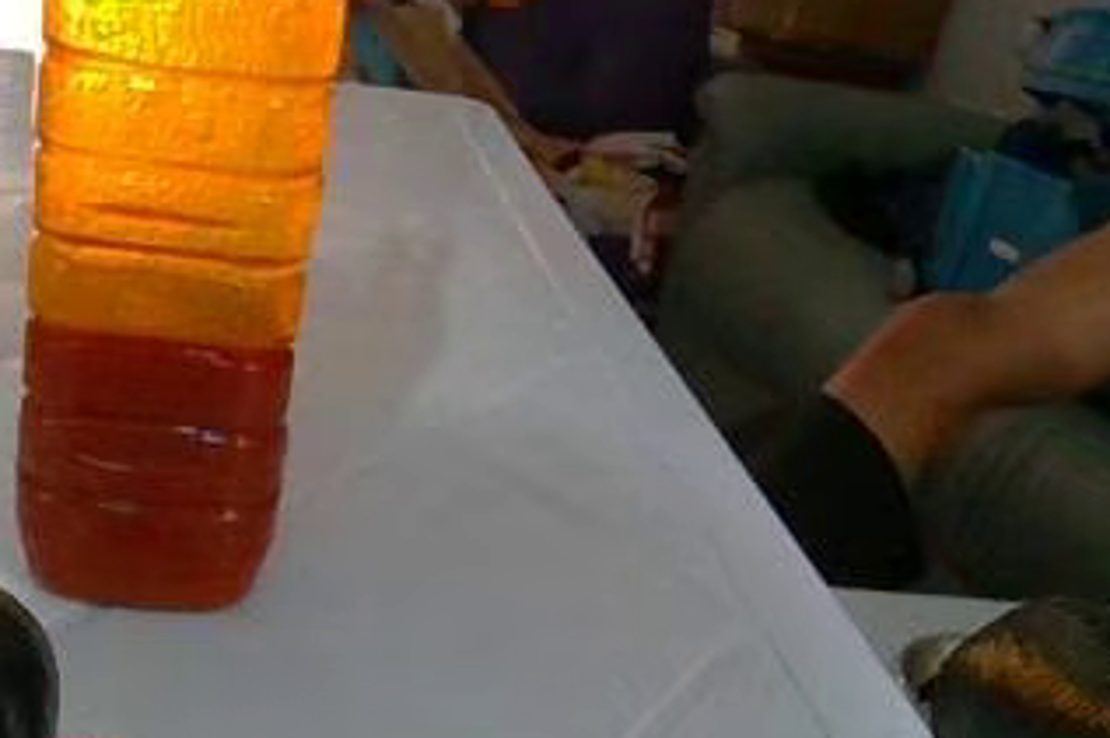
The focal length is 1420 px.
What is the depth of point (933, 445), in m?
1.14
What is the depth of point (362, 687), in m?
0.28
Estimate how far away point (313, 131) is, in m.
0.26
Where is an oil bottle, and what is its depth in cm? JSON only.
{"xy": [176, 180], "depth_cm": 25.6}
